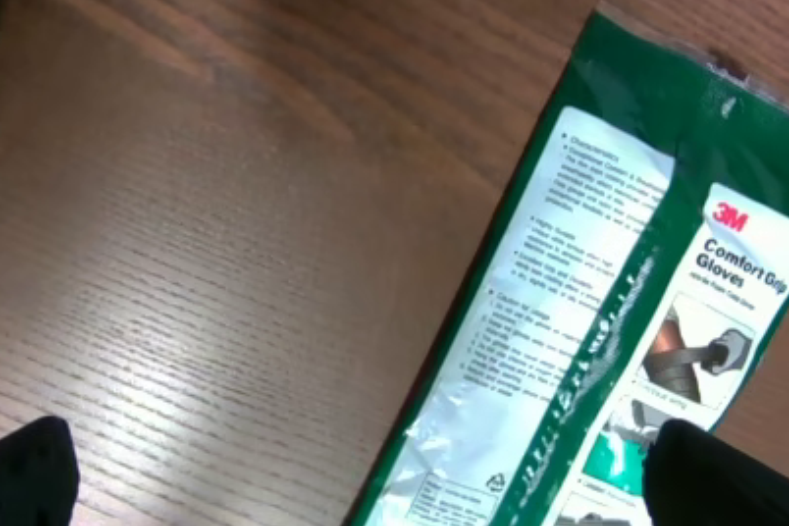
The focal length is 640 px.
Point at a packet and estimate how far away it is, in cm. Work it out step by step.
Position in the image: (680, 191)
Endpoints: (460, 289), (719, 416)
Apparent size = √((719 - 460)² + (416 - 289)²) = 288 px
True size ≈ 12.8 cm
Depth = focal length · true size / apparent size = 640 · 12.8 / 288 = 28.4 cm
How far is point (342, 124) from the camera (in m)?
0.251
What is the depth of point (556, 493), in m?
0.267
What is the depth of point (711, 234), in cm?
26.1
